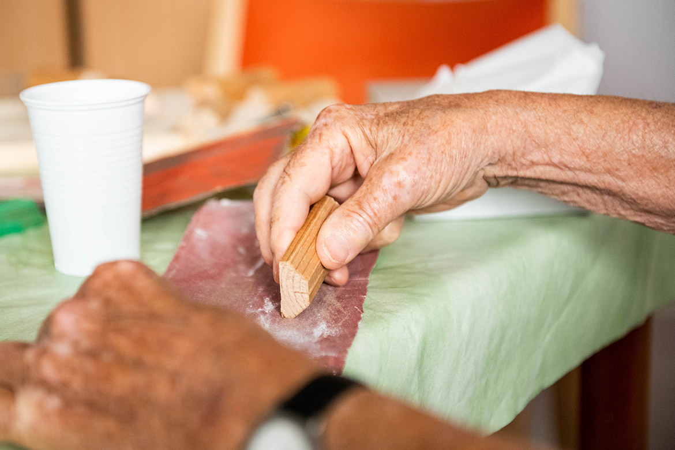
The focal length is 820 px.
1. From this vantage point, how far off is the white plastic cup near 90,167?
About 38.5 cm from the camera.
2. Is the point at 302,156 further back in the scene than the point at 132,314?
yes
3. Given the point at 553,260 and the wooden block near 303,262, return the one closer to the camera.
The wooden block near 303,262 is in front.
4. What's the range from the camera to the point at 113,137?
Roughly 38.5 cm.
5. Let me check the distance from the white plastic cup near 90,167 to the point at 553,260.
The distance is about 24.9 cm.
